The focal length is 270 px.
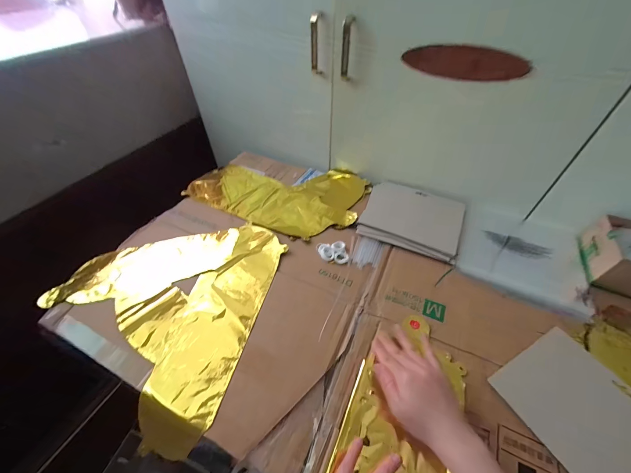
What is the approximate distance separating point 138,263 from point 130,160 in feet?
1.692

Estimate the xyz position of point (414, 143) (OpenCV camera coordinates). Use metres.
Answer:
(0.247, -0.233, 0.676)

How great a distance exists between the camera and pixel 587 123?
0.483 m

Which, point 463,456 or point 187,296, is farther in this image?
point 187,296

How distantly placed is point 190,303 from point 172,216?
228mm

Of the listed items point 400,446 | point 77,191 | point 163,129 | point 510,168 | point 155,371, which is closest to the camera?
point 400,446

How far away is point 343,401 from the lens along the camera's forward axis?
36.1cm

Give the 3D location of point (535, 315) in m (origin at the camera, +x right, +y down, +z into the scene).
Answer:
(0.362, 0.130, 0.443)

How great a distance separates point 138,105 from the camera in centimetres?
97.6

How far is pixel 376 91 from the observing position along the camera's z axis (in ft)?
2.117

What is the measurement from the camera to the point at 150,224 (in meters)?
0.570

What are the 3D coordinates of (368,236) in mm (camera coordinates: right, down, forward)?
(109, 0, 553)

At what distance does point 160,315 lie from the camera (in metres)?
0.438

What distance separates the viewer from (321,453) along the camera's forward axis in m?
0.329

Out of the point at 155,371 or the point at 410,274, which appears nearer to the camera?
the point at 155,371

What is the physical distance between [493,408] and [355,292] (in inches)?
9.33

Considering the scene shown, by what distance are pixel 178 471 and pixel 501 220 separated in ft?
3.426

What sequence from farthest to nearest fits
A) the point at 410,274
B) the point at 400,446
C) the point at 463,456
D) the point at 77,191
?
the point at 77,191, the point at 410,274, the point at 400,446, the point at 463,456

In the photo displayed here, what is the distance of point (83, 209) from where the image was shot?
0.762 meters

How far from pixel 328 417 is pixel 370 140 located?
1.996ft

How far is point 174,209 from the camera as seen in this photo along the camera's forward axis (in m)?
0.599

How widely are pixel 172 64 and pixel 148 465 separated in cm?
129.3

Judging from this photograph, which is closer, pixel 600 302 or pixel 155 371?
pixel 155 371
